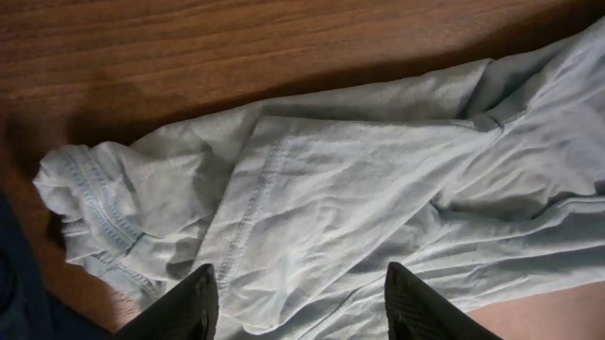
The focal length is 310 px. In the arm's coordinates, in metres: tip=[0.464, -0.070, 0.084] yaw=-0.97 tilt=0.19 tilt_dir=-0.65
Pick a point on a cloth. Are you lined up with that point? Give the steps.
Cloth: pixel (431, 171)
Going straight down, the gripper lands at: (278, 186)
Offset right in the image ≈ 0.089 m
Offset up in the image ≈ -0.001 m
Image right, in the arm's axes = (cos(yaw), sin(yaw)) = (cos(-0.97), sin(-0.97)) = (0.565, -0.825)
Image up, in the arm's axes = (-sin(yaw), cos(yaw)) = (0.825, 0.565)
Move = offset right × image right + offset up × image up = 0.089 × (0.565, -0.825) + (-0.001) × (0.825, 0.565) = (0.049, -0.074) m
Target = tip + move = (0.464, -0.070) + (0.049, -0.074) = (0.513, -0.144) m
Distance to move = √(0.049² + (-0.074)²) = 0.089 m
Lined up (within 0.02 m)? 0.089 ≥ 0.02, so no
